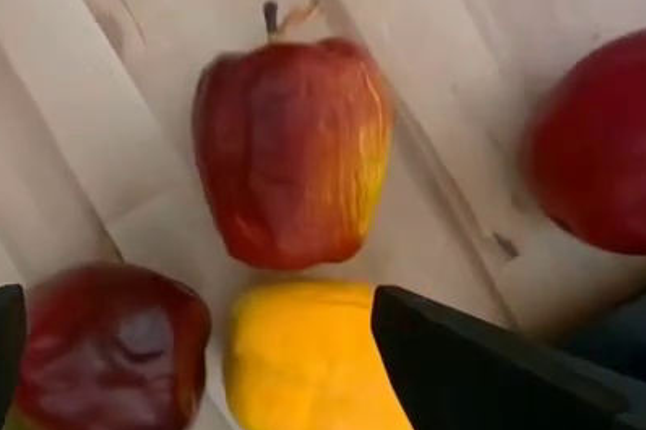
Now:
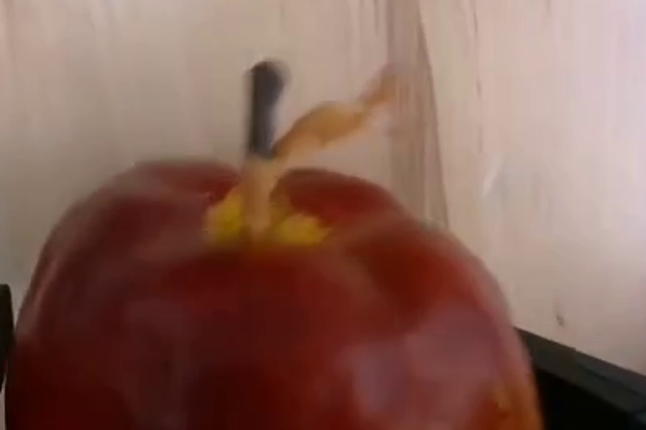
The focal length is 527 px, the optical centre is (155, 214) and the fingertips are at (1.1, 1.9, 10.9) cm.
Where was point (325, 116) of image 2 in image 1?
[297, 12]
